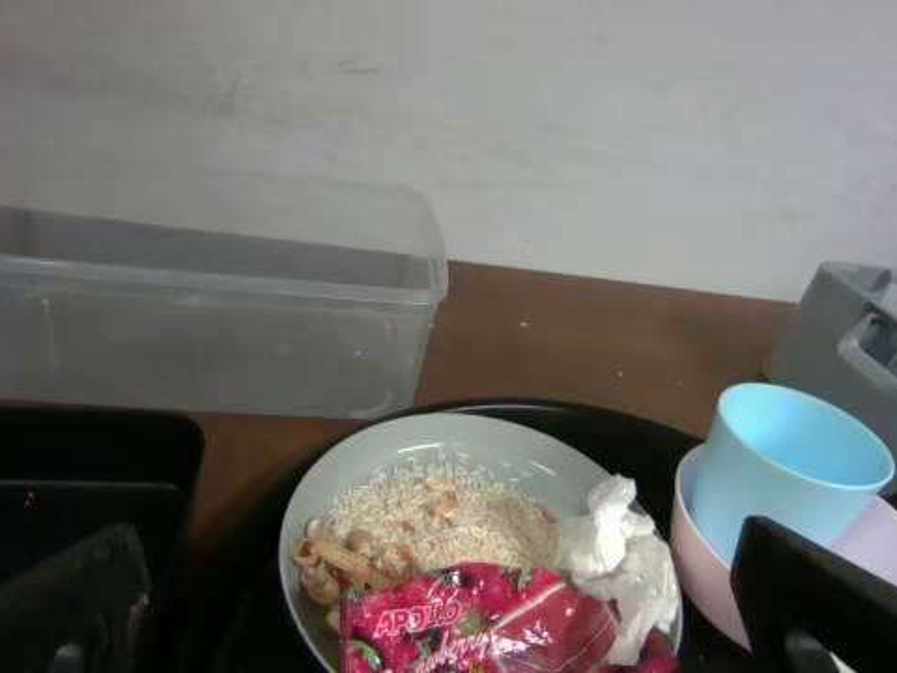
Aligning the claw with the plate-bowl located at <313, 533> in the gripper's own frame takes 64 mm to the left and 139 mm down.
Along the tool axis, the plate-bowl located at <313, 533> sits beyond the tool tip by 148 mm.
